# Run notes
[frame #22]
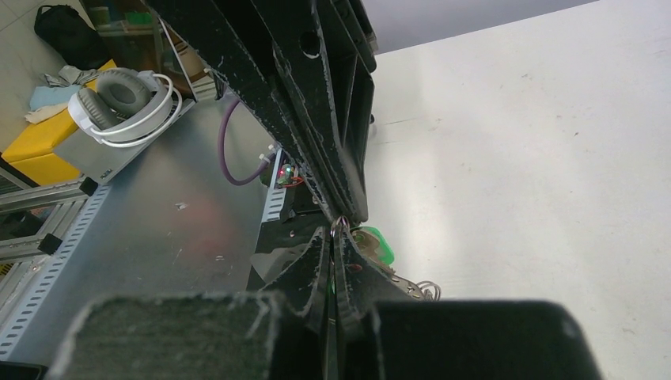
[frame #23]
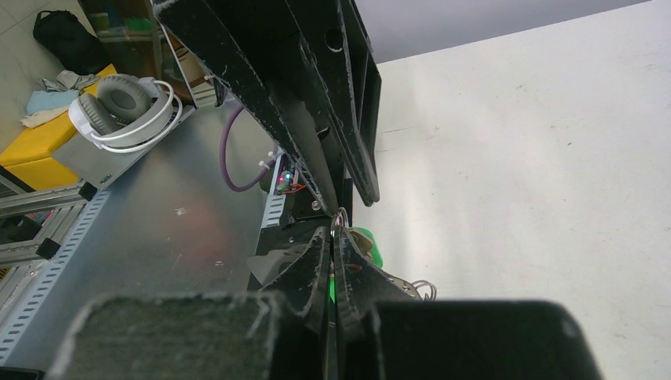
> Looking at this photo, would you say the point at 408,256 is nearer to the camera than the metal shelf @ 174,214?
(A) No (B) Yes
B
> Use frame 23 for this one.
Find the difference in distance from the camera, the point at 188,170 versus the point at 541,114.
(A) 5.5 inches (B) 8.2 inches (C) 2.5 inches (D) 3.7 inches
A
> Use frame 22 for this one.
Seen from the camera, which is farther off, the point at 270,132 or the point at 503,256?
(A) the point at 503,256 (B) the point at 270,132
A
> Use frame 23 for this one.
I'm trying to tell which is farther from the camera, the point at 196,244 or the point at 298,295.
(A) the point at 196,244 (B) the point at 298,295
A
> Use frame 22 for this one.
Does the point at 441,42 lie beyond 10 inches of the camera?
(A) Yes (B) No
A
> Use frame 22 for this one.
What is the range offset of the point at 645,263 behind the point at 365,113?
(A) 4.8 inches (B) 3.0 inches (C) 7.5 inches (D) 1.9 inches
A
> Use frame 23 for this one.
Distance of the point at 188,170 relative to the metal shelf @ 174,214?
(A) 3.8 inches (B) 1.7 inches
A
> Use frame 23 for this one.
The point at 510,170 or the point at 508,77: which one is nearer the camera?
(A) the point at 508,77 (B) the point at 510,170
B
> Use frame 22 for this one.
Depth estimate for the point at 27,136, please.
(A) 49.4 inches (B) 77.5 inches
B
